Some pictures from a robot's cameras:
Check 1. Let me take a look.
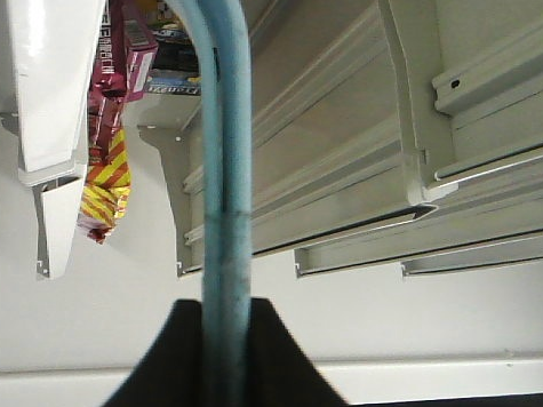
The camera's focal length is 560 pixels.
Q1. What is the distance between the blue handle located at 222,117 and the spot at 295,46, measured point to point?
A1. Around 64.7 cm.

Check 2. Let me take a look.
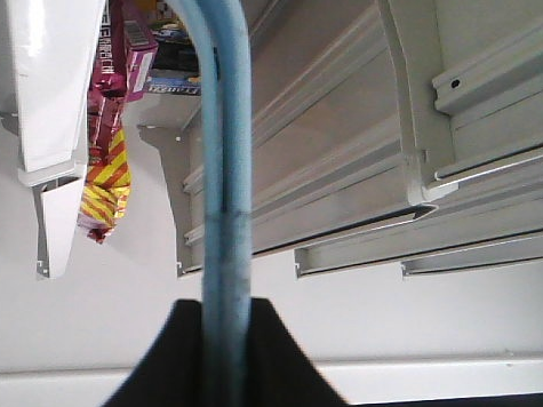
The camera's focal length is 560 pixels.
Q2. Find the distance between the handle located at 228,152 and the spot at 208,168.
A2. ~0.5 cm

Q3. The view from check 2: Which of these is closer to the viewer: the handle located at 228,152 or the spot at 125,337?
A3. the handle located at 228,152

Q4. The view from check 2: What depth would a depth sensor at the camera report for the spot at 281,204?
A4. The spot at 281,204 sits about 81.1 cm away.

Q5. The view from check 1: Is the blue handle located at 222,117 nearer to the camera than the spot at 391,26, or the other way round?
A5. The blue handle located at 222,117 is the nearer one.

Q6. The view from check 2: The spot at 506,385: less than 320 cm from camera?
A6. yes

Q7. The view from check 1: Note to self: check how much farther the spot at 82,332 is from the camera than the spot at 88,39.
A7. Something like 104.4 cm.

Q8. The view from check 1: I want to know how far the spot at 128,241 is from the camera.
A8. Maybe 130.5 cm.

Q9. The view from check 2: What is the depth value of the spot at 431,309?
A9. About 161.3 cm.

